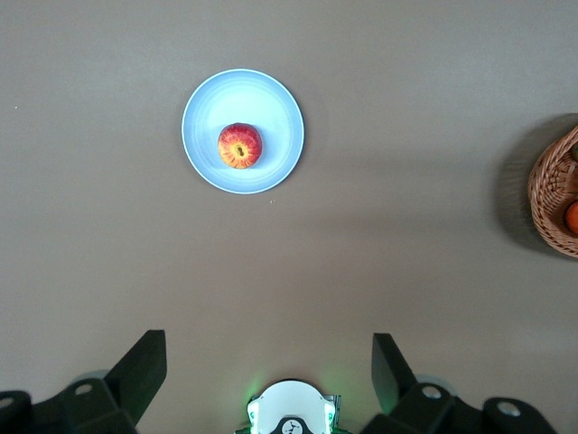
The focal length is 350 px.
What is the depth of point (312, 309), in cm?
69.5
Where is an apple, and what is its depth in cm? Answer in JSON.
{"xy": [239, 139], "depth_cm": 53.4}
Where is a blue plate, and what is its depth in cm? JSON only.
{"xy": [236, 95], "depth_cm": 57.1}
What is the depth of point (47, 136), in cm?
59.8
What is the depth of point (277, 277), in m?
0.68
